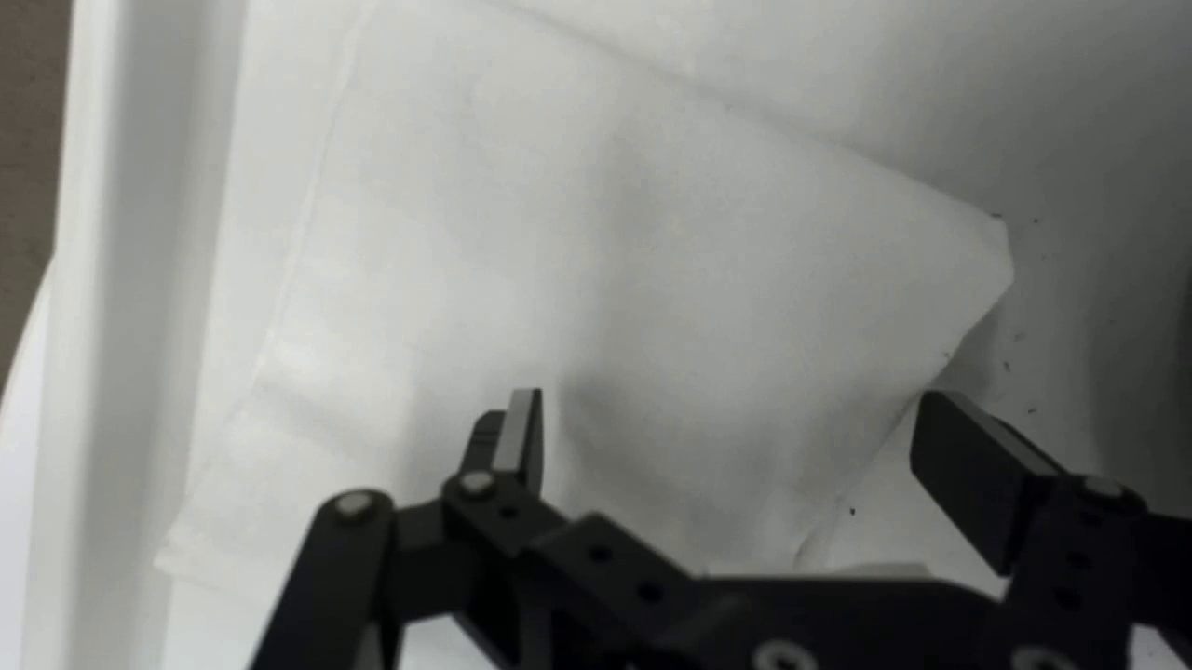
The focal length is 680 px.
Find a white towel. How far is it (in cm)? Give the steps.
Pixel: (581, 238)
Edges: (291, 272), (844, 484)
Apparent size = sqrt((844 - 291)**2 + (484 - 272)**2) = 592 px
True size ~ 14.4 cm
Depth = focal length * true size / apparent size = 680 * 14.4 / 592 = 16.5 cm
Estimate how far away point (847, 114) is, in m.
0.176
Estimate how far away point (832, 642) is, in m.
0.083
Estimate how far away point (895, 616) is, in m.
0.090
